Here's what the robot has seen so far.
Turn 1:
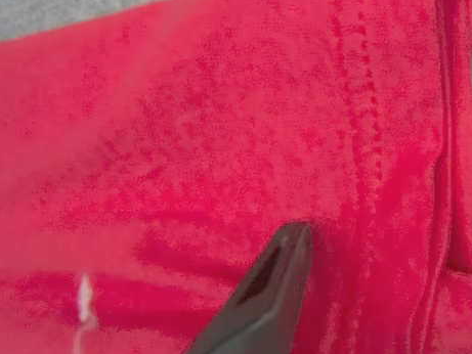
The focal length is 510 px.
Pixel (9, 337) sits 160 mm from the camera.
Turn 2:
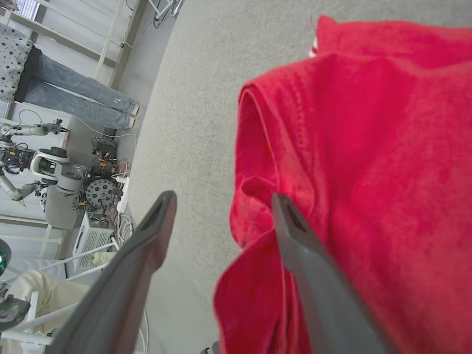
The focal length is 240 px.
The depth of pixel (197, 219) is 234 mm.
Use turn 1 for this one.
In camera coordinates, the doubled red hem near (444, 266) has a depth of 88 mm.
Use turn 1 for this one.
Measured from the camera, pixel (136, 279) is 131 mm away.
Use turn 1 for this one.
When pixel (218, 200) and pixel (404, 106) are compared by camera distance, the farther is pixel (218, 200).
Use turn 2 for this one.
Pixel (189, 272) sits 235 mm from the camera.
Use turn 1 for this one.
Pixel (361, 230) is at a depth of 98 mm.
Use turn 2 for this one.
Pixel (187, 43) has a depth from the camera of 331 mm.
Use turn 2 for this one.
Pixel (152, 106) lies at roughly 382 mm from the camera.
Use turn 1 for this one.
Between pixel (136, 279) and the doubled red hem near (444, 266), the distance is 74 mm.
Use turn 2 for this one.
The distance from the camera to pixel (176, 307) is 246 mm.
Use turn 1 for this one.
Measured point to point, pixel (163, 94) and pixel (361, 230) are 53 mm apart.
